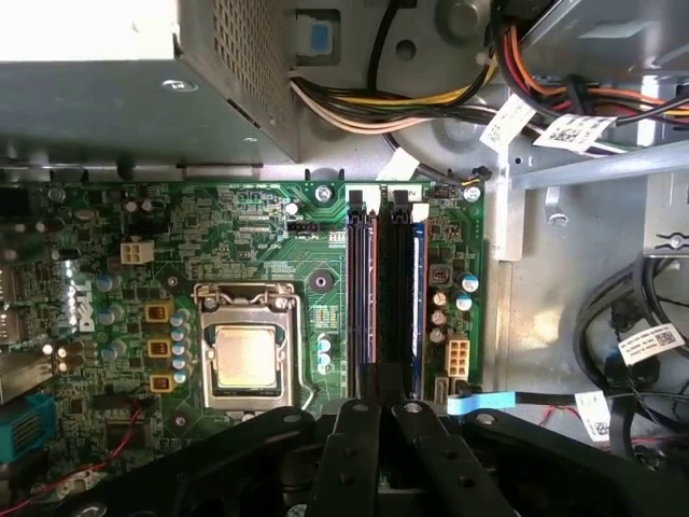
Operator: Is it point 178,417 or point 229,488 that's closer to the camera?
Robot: point 229,488
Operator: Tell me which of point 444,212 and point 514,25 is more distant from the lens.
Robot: point 444,212
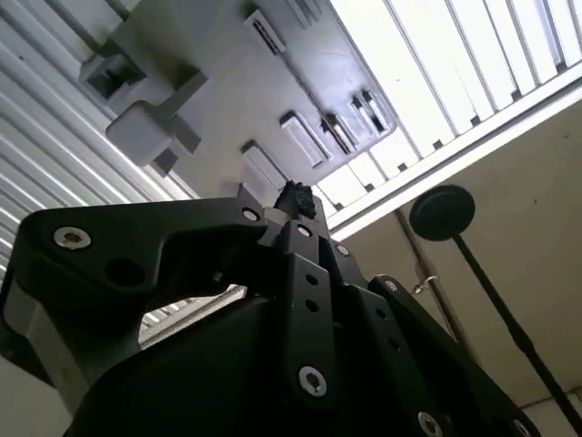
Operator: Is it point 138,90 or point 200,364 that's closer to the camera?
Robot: point 200,364
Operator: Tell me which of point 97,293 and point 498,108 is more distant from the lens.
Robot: point 498,108
